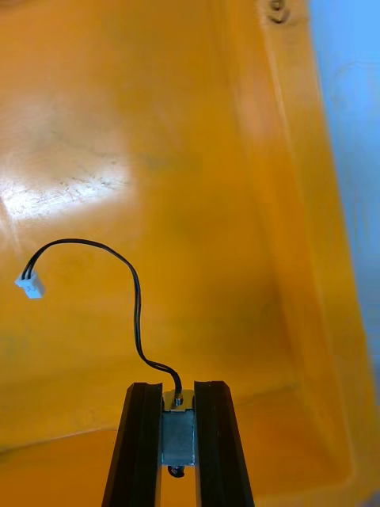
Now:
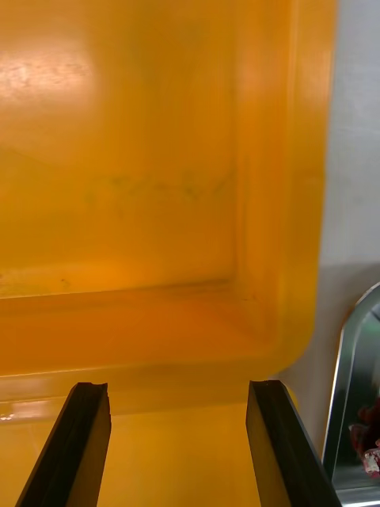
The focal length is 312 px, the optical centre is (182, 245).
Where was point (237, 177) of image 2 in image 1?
[284, 299]
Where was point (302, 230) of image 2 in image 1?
[357, 379]
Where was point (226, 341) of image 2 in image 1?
[306, 471]
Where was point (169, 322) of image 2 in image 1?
[247, 448]
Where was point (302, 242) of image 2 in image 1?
[359, 388]
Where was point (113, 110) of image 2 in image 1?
[165, 268]
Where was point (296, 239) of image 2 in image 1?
[353, 387]
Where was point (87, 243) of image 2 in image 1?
[161, 375]
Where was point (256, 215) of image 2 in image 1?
[309, 343]
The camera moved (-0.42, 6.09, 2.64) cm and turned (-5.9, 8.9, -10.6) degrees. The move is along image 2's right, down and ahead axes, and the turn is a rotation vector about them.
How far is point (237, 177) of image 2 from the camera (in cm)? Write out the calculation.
Match in image 1: (284, 299)
Lens distortion: small
Corrected for the turn = (284, 299) rotated by (5.9, -8.9, 10.6) degrees = (224, 278)
Parallax in y = 278 − 177 = 101 px
Pixels from centre = 278 − 245 = 33 px
Depth = (focal length × move down − pixels from centre × move ahead) / parallax = (312 × 6.09 − 33 × 2.64) / 101 = (1900.08 − 87.12) / 101 = 1812.96 / 101 = 18.0 cm
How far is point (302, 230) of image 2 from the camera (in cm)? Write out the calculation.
Match in image 1: (357, 379)
Lens distortion: small
Corrected for the turn = (357, 379) rotated by (5.9, -8.9, 10.6) degrees = (271, 358)
Parallax in y = 358 − 230 = 128 px
Pixels from centre = 358 − 245 = 113 px
Depth = (focal length × move down − pixels from centre × move ahead) / parallax = (312 × 6.09 − 113 × 2.64) / 128 = (1900.08 − 298.32) / 128 = 1601.76 / 128 = 12.5 cm
